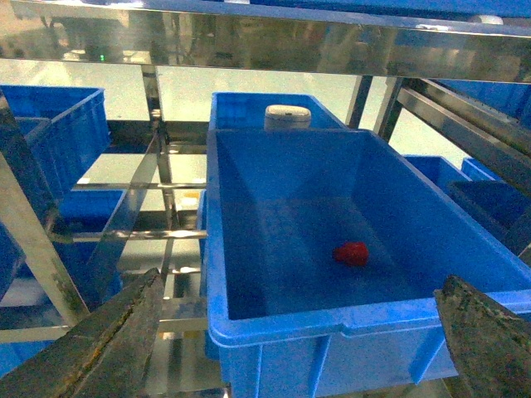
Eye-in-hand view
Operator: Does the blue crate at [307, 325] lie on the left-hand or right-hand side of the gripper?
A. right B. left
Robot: A
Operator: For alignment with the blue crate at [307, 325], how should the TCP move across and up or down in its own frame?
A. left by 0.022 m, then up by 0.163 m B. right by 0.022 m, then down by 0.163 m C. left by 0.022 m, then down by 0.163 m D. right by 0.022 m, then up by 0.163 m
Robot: B
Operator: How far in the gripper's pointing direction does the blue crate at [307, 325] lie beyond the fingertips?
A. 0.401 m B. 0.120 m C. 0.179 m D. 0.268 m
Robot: B
